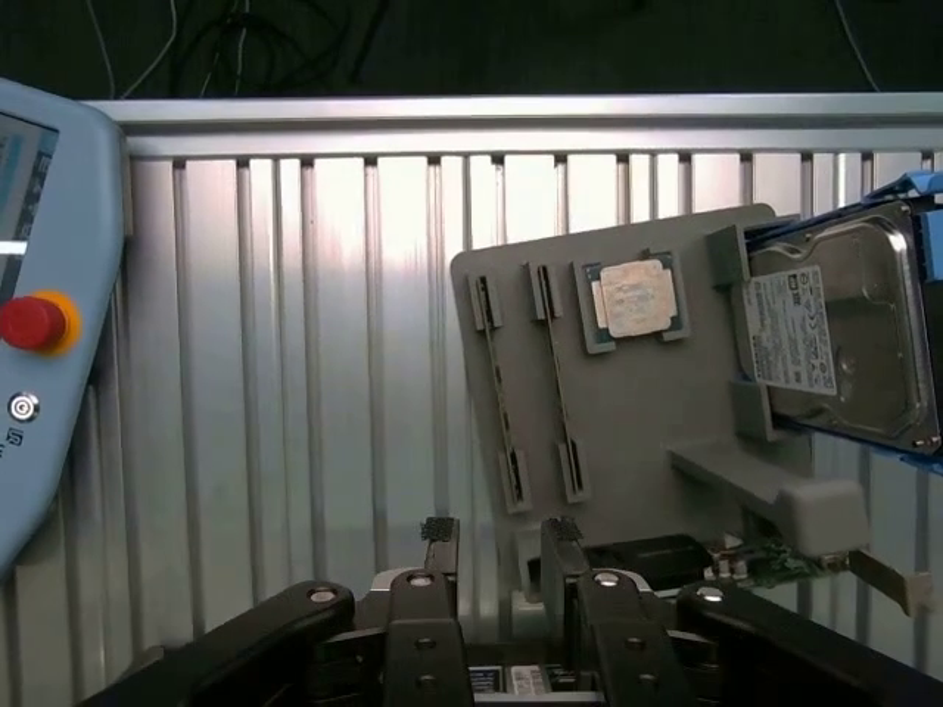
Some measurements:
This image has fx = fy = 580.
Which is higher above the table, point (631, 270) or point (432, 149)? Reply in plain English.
Of point (631, 270) and point (432, 149), point (631, 270) is higher.
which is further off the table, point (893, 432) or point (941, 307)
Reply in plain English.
Of point (893, 432) and point (941, 307), point (941, 307) is higher.
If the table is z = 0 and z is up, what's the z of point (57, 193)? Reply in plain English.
Relative to the table, the height of point (57, 193) is 36 mm.
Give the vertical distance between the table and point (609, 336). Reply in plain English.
Measured up from the table, point (609, 336) is at 19 mm.
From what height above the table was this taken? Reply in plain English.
The lens's height over the table is 367 mm.
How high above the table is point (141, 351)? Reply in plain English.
Measured up from the table, point (141, 351) is at 0 mm.
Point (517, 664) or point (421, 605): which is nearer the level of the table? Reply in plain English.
Of point (517, 664) and point (421, 605), point (517, 664) is lower.
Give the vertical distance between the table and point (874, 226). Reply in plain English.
Point (874, 226) is 141 mm above the table.
